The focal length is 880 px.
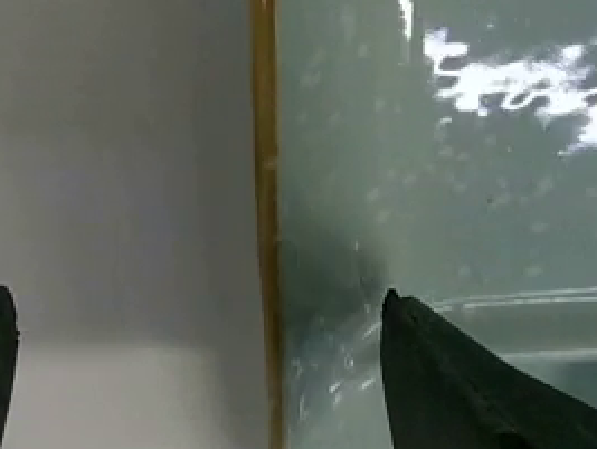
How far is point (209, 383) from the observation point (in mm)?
181

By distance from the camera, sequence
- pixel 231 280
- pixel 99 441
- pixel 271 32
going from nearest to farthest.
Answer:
1. pixel 271 32
2. pixel 231 280
3. pixel 99 441

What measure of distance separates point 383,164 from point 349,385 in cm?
5.1

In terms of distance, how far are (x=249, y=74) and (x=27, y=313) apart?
6.5 centimetres

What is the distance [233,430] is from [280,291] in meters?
0.048

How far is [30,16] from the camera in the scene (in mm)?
127

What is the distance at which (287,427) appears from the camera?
17.5cm

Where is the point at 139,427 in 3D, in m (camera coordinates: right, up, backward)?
(-0.034, -0.044, -0.188)

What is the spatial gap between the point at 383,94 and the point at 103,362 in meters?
0.079

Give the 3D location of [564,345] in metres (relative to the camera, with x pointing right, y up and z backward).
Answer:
(0.051, -0.023, -0.174)

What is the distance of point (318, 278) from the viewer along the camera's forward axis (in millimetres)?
159

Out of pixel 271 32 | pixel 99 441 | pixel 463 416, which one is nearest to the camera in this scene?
pixel 463 416

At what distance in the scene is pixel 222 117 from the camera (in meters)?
0.141

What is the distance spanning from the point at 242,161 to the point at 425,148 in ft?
0.100

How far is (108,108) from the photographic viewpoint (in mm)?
138

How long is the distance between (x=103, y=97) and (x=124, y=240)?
29 millimetres

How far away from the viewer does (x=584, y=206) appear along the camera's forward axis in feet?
0.519

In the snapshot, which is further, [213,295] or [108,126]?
[213,295]

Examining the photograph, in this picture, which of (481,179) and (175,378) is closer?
(481,179)

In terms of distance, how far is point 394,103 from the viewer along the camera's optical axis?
14.0 cm

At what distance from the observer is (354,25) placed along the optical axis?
13.2 centimetres

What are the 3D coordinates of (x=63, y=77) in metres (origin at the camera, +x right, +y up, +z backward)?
(-0.037, 0.023, -0.134)

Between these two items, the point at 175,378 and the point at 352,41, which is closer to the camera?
the point at 352,41
